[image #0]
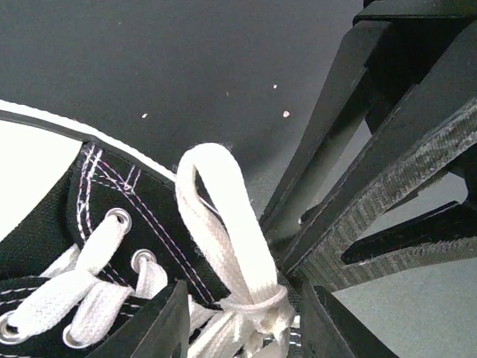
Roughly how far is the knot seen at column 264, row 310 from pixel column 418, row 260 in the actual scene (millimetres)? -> Around 47 mm
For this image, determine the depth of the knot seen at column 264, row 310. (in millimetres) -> Around 90 mm
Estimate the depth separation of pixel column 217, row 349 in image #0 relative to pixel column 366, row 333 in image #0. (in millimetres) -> Around 31 mm
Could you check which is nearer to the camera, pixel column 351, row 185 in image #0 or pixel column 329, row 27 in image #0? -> Pixel column 351, row 185 in image #0
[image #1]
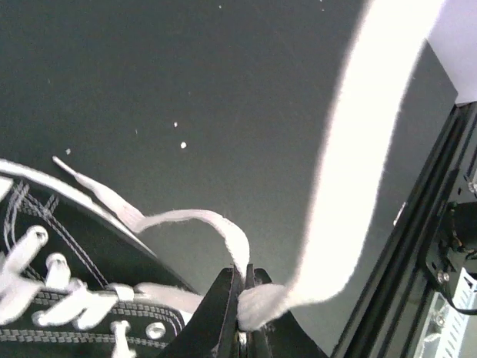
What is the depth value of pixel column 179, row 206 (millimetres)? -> Around 223 mm
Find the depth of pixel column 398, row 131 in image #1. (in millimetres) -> Around 404 mm
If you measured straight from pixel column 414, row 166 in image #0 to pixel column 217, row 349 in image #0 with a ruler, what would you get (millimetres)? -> Around 70 mm
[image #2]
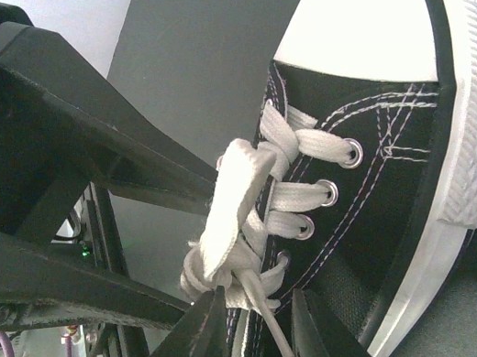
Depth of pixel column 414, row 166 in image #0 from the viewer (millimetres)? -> Around 78 mm
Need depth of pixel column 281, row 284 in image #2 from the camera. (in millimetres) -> Around 123 mm
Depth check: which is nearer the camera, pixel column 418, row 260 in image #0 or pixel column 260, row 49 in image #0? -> Pixel column 418, row 260 in image #0
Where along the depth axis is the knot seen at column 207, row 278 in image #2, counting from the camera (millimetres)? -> Around 97 mm
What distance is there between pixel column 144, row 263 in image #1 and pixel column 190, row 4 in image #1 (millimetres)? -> Around 225 mm
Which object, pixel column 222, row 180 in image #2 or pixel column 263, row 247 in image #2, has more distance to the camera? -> Pixel column 263, row 247 in image #2
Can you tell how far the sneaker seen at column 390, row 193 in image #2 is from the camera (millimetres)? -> Around 102 mm
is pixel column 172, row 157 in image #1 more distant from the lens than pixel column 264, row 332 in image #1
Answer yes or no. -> Yes
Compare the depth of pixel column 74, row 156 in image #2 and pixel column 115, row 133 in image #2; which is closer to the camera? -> Pixel column 115, row 133 in image #2
